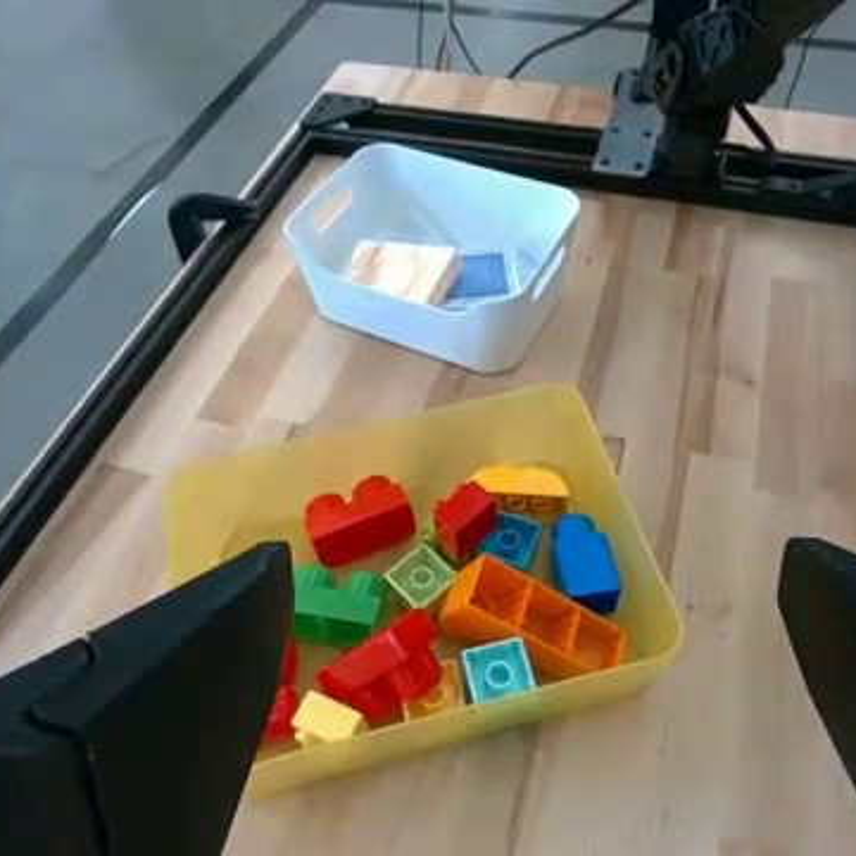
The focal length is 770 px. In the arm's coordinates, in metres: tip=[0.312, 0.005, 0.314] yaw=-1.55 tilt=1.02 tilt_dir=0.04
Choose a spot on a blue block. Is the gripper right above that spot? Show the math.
Blue block: pixel (586, 571)
Going straight down, the gripper lands: below the picture
Gap right in the picture ~ 0.041 m
Gap up in the picture ~ 0.160 m
Picture right, in the arm's axes = (cos(yaw), sin(yaw)) = (cos(-1.55), sin(-1.55)) = (0.021, -1.000)
Picture up, in the arm's axes = (-sin(yaw), cos(yaw)) = (1.000, 0.021)
Move = gap right * picture right + gap up * picture up = 0.041 * (0.021, -1.000) + 0.160 * (1.000, 0.021) = (0.161, -0.038) m
Target = tip + move = (0.312, 0.005) + (0.161, -0.038) = (0.473, -0.033) m
Length of the move = sqrt(0.161**2 + (-0.038)**2) = 0.165 m
Lined up (within 0.02 m)? 0.165 >= 0.02, so no
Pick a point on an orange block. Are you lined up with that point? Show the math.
Orange block: pixel (500, 605)
Going straight down, the gripper lands: below the picture
Gap right in the picture ~ -0.007 m
Gap up in the picture ~ 0.134 m
Picture right, in the arm's axes = (cos(yaw), sin(yaw)) = (cos(-1.55), sin(-1.55)) = (0.021, -1.000)
Picture up, in the arm's axes = (-sin(yaw), cos(yaw)) = (1.000, 0.021)
Move = gap right * picture right + gap up * picture up = -0.007 * (0.021, -1.000) + 0.134 * (1.000, 0.021) = (0.134, 0.010) m
Target = tip + move = (0.312, 0.005) + (0.134, 0.010) = (0.446, 0.015) m
Length of the move = sqrt(0.134**2 + 0.010**2) = 0.134 m
Lined up (within 0.02 m)? 0.134 >= 0.02, so no
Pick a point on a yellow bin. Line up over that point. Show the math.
Yellow bin: pixel (241, 495)
Going straight down, the gripper lands: below the picture
Gap right in the picture ~ -0.168 m
Gap up in the picture ~ 0.219 m
Picture right, in the arm's axes = (cos(yaw), sin(yaw)) = (cos(-1.55), sin(-1.55)) = (0.021, -1.000)
Picture up, in the arm's axes = (-sin(yaw), cos(yaw)) = (1.000, 0.021)
Move = gap right * picture right + gap up * picture up = -0.168 * (0.021, -1.000) + 0.219 * (1.000, 0.021) = (0.215, 0.173) m
Target = tip + move = (0.312, 0.005) + (0.215, 0.173) = (0.527, 0.178) m
Length of the move = sqrt(0.215**2 + 0.173**2) = 0.276 m
Lined up before the move (within 0.02 m)? 0.276 >= 0.02, so no
